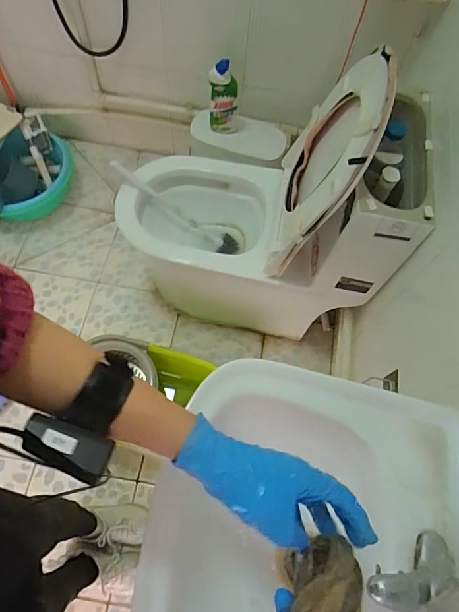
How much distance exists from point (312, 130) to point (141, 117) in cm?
71.3

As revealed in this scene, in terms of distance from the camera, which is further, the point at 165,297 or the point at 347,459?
the point at 165,297

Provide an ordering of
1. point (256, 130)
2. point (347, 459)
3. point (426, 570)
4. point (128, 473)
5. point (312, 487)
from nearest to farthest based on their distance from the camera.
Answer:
point (312, 487) < point (426, 570) < point (347, 459) < point (128, 473) < point (256, 130)

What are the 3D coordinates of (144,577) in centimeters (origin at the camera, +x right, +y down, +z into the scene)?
(-9.8, 31.3, 49.3)

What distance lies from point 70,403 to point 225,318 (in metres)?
1.053

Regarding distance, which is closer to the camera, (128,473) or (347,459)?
(347,459)

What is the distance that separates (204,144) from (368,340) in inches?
31.86

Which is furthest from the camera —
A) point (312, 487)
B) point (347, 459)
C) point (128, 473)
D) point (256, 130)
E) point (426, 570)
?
point (256, 130)

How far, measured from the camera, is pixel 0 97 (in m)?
1.423

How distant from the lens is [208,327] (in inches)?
53.76

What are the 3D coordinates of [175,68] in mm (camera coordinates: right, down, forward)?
(-167, -736, 1325)

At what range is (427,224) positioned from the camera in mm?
778

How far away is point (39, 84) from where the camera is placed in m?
1.396

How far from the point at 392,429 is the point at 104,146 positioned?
1444 millimetres

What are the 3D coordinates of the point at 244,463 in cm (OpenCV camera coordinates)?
(1.3, 12.9, 35.1)

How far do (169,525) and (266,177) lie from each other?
930 millimetres

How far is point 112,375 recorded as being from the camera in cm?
35.8

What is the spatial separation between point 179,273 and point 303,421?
0.912 m

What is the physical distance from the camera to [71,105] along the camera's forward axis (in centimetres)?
145.1

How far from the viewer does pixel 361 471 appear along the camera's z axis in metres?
0.553

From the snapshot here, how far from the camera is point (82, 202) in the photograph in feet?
5.104

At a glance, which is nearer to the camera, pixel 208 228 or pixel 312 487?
pixel 312 487

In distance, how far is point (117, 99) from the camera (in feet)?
4.633
